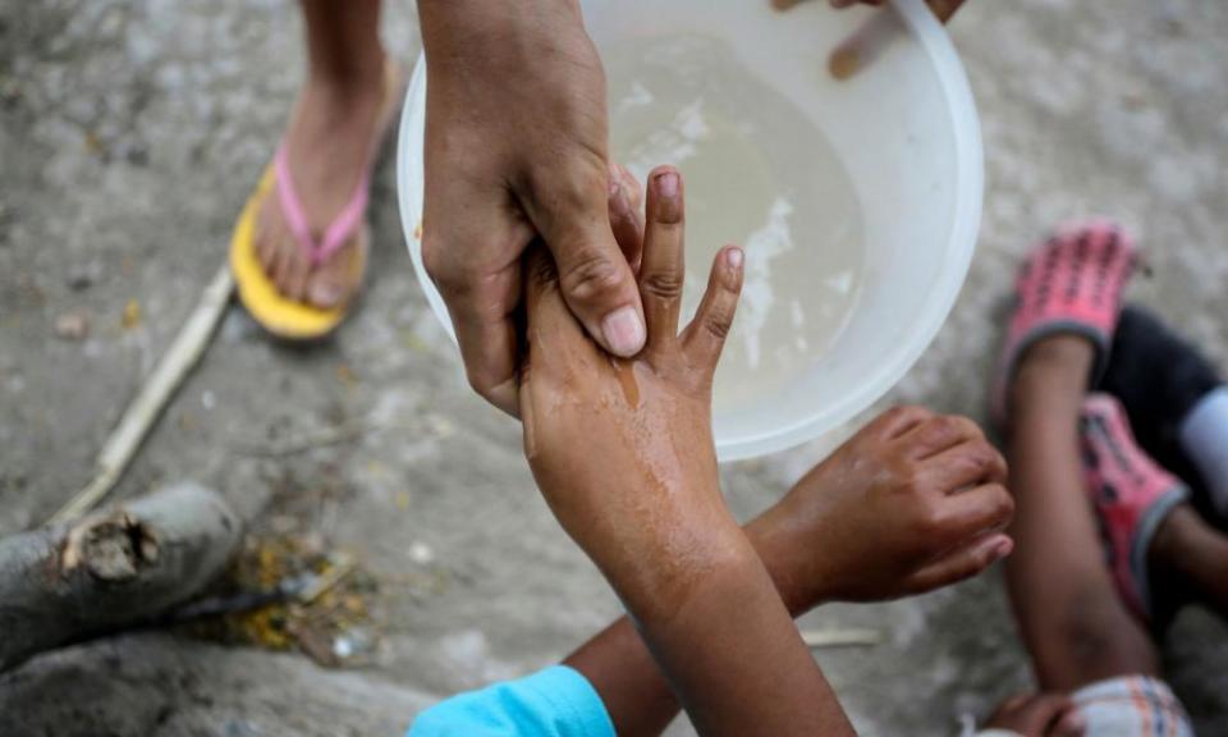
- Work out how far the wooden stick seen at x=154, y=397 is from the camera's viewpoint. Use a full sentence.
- The z-distance from the camera to the wooden stick seen at x=154, y=397 is 89.5 centimetres.
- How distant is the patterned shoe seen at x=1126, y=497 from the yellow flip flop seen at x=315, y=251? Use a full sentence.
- The actual distance between the yellow flip flop seen at x=315, y=251 and the patterned shoe seen at x=1126, y=497 is close to 56.9 centimetres.
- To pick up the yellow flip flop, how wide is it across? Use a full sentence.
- Measured across, the yellow flip flop comes to 9.2 centimetres.
